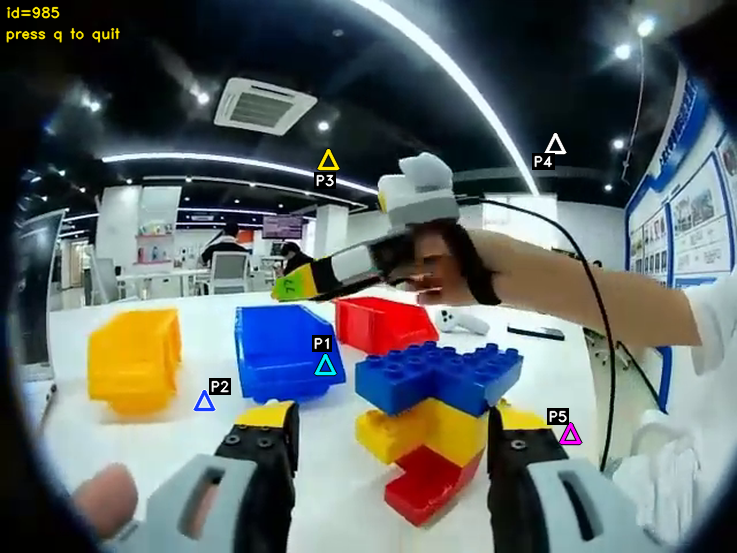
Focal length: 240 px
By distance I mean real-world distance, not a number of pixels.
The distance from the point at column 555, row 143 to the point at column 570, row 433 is 347.0 centimeters.
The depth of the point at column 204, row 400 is 19.6 centimeters.
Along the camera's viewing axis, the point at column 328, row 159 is 352.8 centimeters out.
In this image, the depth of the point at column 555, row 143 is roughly 206.6 centimeters.
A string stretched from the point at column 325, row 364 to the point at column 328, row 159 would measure 412.6 centimeters.
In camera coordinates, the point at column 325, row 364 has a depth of 24.4 centimeters.
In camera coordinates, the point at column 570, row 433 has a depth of 16.8 centimeters.
